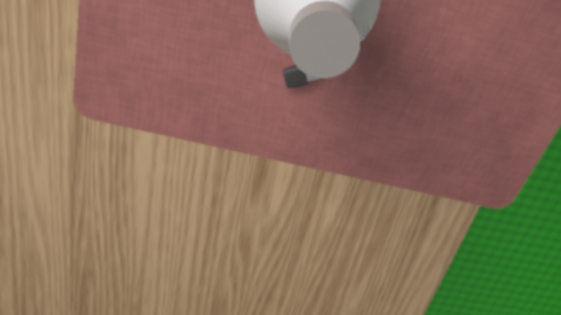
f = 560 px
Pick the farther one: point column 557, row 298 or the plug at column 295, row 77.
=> point column 557, row 298
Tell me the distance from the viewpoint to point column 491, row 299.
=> around 183.7cm
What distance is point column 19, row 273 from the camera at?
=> around 58.9cm
